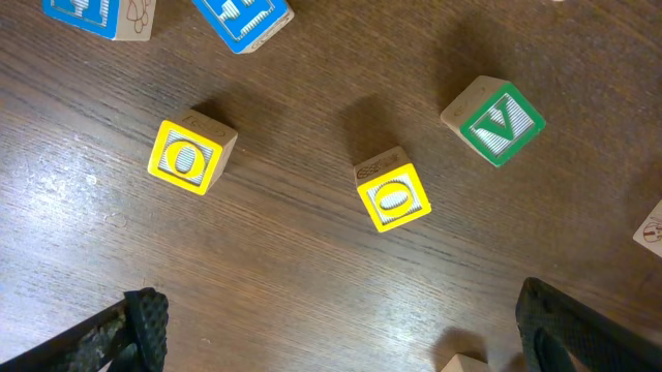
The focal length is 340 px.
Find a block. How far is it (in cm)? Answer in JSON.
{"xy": [490, 115], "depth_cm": 15.3}
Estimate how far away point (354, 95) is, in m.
0.181
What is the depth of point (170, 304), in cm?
23.9
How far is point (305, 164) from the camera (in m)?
0.197
